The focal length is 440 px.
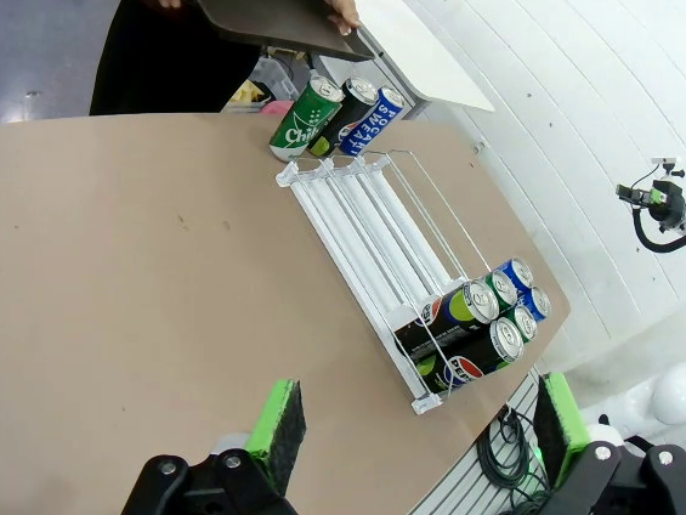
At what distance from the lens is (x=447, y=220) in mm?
845

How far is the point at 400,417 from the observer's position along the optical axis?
528 mm

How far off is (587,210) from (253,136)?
1592 millimetres

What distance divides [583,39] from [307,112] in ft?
5.240

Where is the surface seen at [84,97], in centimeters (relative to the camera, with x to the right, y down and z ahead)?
(-107.7, -65.5, 152.5)

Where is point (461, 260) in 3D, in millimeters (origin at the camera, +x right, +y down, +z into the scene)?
(221, 6, 800)

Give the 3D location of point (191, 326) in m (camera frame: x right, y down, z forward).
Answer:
(-0.155, 0.070, 0.429)

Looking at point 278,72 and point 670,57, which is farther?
point 278,72

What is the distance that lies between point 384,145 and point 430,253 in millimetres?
252

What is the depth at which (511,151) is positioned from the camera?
1883mm

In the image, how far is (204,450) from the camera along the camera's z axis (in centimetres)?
37.1

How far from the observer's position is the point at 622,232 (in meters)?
1.595

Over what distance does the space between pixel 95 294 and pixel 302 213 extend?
1.018ft

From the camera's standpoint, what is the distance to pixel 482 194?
1013 millimetres

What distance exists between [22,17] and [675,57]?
2881 mm

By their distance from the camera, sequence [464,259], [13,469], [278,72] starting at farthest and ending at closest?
1. [278,72]
2. [464,259]
3. [13,469]

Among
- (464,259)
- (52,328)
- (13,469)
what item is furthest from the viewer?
(464,259)

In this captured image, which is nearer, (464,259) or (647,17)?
(464,259)

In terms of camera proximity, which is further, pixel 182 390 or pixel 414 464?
pixel 414 464

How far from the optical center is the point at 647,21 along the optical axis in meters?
1.299

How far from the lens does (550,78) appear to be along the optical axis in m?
1.660

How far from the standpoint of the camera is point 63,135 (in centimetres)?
43.3

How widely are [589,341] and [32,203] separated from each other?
2066 mm
